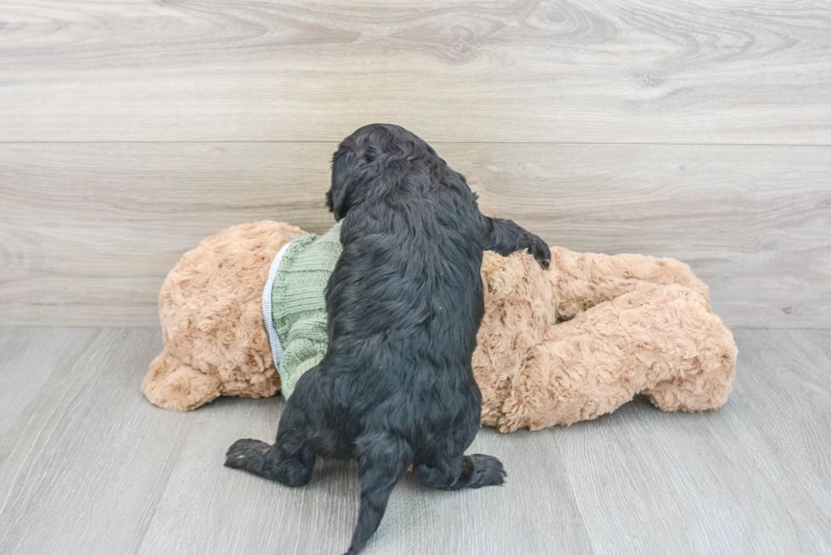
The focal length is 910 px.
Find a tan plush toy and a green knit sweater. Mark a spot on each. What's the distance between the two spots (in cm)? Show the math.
Tan plush toy: at (515, 352), depth: about 72.5 cm
Green knit sweater: at (303, 303), depth: about 70.8 cm
Offset in the image plane: about 17.1 cm
Depth offset = 72.5 - 70.8 = 1.7 cm
Total distance = sqrt(offset in the image plane^2 + depth offset^2) = sqrt(17.1^2 + 1.7^2) = 17.2 cm
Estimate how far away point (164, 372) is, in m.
0.776
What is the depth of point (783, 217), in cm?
85.1
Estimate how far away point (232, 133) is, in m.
0.808
